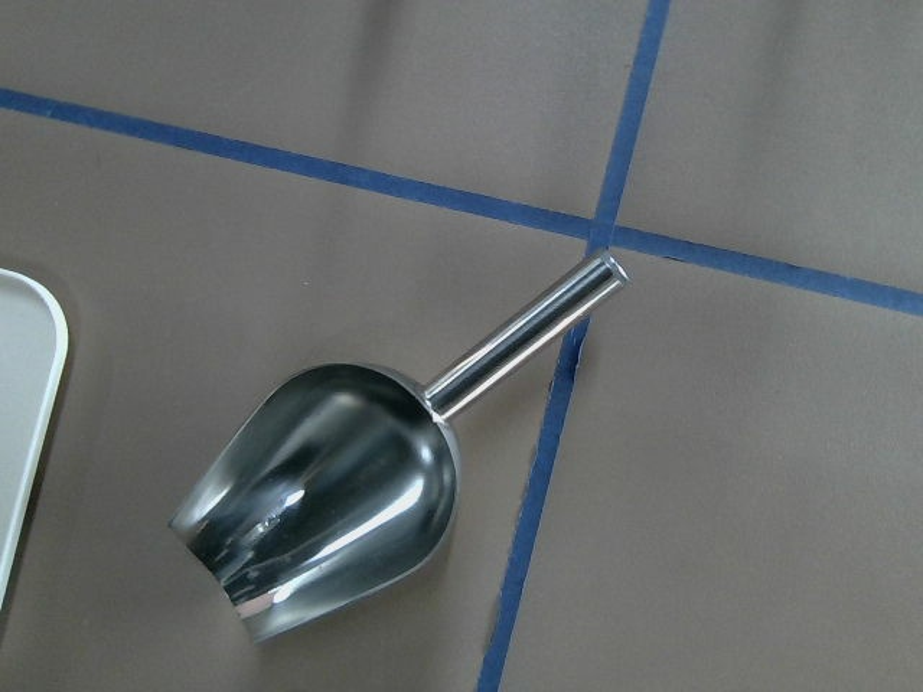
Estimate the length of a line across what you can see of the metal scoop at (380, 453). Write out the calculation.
Actual span ≈ 23.0 cm
Opposite edges: (214, 577), (624, 273)
Span in pixels = √((624 - 214)² + (577 - 273)²) = 510 px
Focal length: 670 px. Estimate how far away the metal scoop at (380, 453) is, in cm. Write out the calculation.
Depth = focal length · actual span / span in pixels = 670 · 23.0 / 510 = 30.2 cm
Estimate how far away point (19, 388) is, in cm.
33.5
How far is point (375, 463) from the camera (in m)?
0.293
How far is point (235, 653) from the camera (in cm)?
32.6
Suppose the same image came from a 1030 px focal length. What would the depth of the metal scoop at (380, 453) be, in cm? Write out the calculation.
Depth = focal length · actual span / span in pixels = 1030 · 23.0 / 510 = 46.5 cm
